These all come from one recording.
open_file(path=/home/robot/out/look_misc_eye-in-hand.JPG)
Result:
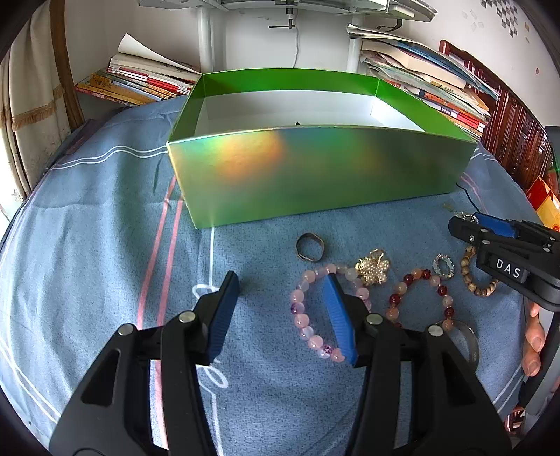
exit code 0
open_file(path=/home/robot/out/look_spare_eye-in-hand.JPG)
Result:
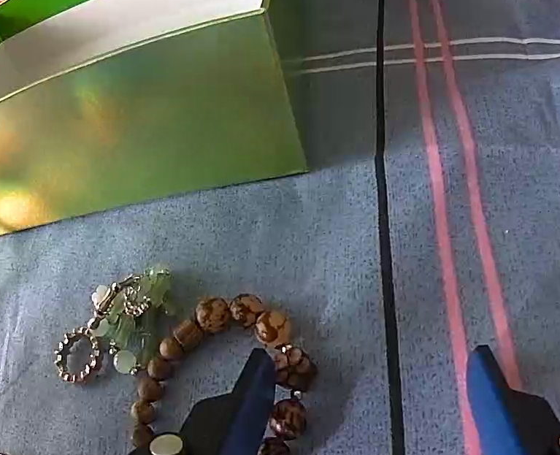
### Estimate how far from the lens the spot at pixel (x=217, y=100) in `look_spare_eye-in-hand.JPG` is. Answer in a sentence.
The depth is 15.4 centimetres.

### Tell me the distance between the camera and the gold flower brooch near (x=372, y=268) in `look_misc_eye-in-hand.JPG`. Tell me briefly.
About 12.6 centimetres.

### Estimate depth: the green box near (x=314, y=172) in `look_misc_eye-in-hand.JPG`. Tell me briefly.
Roughly 13.6 centimetres from the viewpoint.

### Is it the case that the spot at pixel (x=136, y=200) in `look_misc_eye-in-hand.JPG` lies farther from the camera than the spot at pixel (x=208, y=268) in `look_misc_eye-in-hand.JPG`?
Yes

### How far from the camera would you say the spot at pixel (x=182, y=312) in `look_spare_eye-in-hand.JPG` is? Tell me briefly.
Estimated at 16.0 centimetres.

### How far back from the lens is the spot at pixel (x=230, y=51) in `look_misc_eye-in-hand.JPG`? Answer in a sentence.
I'd say 41.3 centimetres.

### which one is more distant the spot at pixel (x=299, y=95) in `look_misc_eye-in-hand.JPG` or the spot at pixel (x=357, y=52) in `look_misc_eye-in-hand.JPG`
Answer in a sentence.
The spot at pixel (x=357, y=52) in `look_misc_eye-in-hand.JPG`, it's more distant.

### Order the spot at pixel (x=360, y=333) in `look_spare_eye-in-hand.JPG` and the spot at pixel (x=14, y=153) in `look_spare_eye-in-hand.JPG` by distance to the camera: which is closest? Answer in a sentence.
The closer one is the spot at pixel (x=360, y=333) in `look_spare_eye-in-hand.JPG`.

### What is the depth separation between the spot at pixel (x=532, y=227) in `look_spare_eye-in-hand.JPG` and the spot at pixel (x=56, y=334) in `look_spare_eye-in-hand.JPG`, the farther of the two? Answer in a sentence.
My estimate is 2.8 centimetres.

